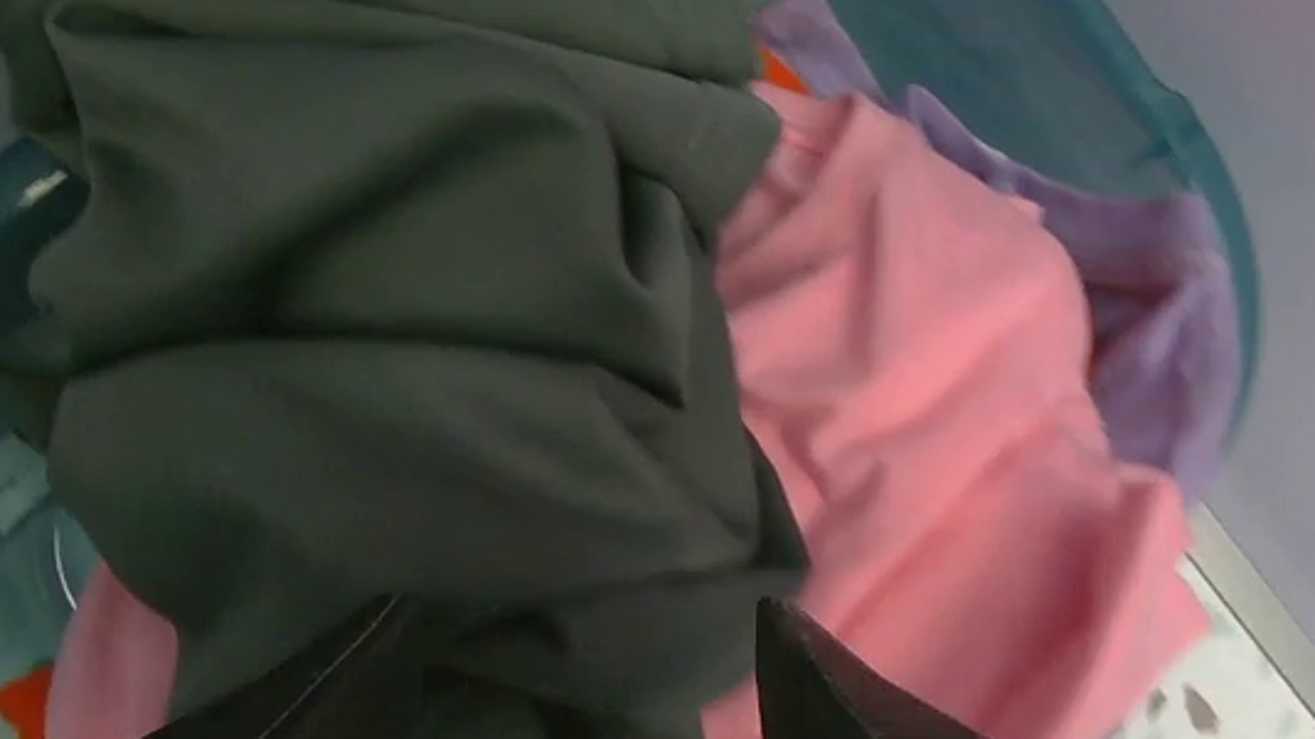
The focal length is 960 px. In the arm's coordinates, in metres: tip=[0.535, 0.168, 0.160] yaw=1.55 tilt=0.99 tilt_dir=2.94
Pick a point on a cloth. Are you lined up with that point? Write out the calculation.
Cloth: pixel (380, 331)
Where the gripper would land if it went straight down: (565, 616)
Offset right in the picture ≈ -0.032 m
Offset up in the picture ≈ 0.047 m
Picture right, in the arm's axes = (cos(yaw), sin(yaw)) = (cos(1.55), sin(1.55)) = (0.021, 1.000)
Picture up, in the arm's axes = (-sin(yaw), cos(yaw)) = (-1.000, 0.021)
Move = offset right · picture right + offset up · picture up = -0.032 · (0.021, 1.000) + 0.047 · (-1.000, 0.021) = (-0.048, -0.031) m
New position = tip + move = (0.535, 0.168) + (-0.048, -0.031) = (0.487, 0.137) m
Length of the move = √((-0.048)² + (-0.031)²) = 0.057 m
Lined up (within 0.02 m)? 0.057 ≥ 0.02, so no
